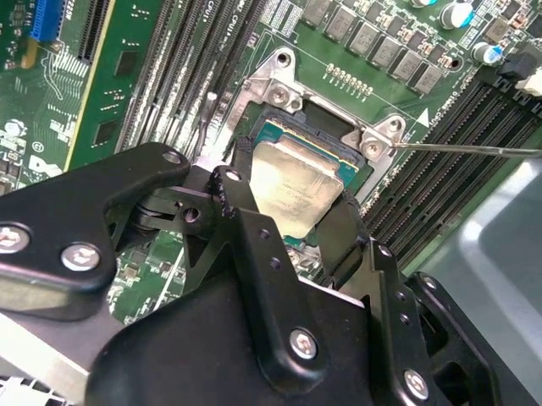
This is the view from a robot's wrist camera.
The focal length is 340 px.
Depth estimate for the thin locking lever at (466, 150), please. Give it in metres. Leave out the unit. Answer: 0.110
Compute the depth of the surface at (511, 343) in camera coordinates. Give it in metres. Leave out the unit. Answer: 0.126
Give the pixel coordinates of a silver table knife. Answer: Not visible
